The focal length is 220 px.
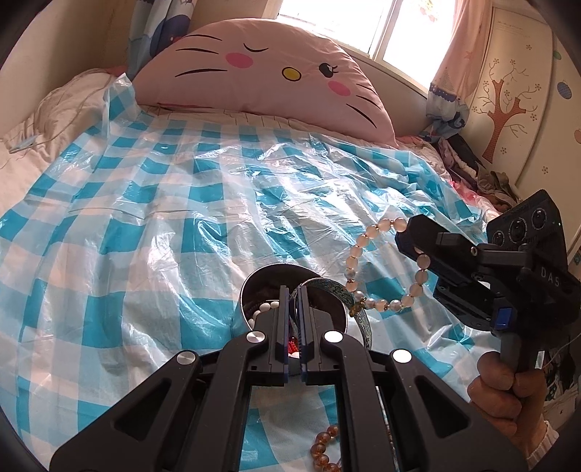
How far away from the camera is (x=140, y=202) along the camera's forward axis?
0.277 metres

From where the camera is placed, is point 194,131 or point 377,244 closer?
point 377,244

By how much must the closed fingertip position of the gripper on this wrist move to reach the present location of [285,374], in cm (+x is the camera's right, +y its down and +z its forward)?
(-0.1, 1.3, -6.3)

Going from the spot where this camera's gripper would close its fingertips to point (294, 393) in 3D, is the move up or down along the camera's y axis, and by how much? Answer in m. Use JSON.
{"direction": "down", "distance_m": 0.101}

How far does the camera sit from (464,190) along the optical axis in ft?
3.032

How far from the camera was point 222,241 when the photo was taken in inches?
10.31

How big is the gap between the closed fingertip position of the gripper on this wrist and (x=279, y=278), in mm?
88

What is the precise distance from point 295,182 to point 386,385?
0.431 metres

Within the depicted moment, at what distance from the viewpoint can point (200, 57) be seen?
1.734 feet

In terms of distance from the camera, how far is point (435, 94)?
0.924m

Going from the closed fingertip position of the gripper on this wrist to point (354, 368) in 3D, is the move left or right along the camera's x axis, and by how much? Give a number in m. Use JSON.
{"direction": "right", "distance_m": 0.022}

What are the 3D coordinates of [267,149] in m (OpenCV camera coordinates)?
(-0.056, -0.234, 0.566)

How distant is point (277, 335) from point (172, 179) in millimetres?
360

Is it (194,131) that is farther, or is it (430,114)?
(430,114)

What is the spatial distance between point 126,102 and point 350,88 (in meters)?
0.800

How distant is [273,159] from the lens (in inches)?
20.61

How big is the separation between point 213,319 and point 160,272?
0.232ft

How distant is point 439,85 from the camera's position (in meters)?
0.872

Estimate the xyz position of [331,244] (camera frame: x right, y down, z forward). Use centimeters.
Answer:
(6.0, 1.1, 31.1)

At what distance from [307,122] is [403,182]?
0.418 metres

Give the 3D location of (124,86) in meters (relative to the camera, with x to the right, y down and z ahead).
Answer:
(-0.437, -0.398, 0.368)

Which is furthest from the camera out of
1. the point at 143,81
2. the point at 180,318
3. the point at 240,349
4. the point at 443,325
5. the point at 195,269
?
the point at 143,81

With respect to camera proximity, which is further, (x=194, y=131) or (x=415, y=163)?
(x=415, y=163)

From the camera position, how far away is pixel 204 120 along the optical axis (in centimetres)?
62.7

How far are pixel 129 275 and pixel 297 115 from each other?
77.4cm

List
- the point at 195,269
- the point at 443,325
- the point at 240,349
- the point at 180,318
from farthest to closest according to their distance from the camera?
the point at 443,325
the point at 195,269
the point at 180,318
the point at 240,349

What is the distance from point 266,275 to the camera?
208mm
